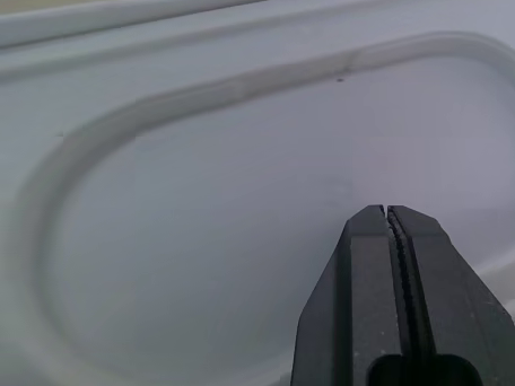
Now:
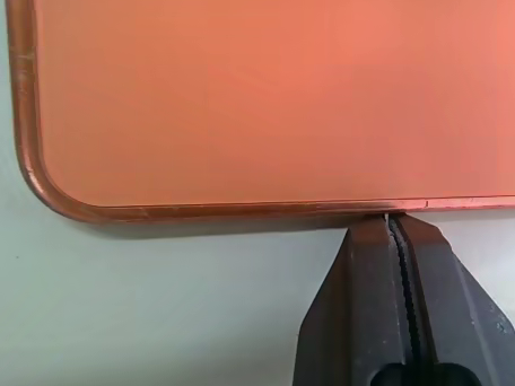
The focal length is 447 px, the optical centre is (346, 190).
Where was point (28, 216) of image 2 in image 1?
out of view
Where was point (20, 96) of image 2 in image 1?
out of view
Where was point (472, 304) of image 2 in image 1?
on the gripper
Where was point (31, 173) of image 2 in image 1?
out of view
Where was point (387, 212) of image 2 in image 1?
on the gripper
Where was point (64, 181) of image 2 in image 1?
out of view
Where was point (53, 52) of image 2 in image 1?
out of view
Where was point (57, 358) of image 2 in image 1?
out of view
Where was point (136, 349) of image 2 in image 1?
out of view
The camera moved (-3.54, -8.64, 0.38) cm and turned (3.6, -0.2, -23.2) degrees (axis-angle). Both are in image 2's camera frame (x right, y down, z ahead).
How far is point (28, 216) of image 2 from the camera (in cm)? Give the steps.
Match in image 1: out of view, so can't triangulate
Depth by eye ≈ 7.7 cm
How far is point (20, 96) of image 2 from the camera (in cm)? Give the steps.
Match in image 1: out of view, so can't triangulate
Depth by eye ≈ 6.8 cm
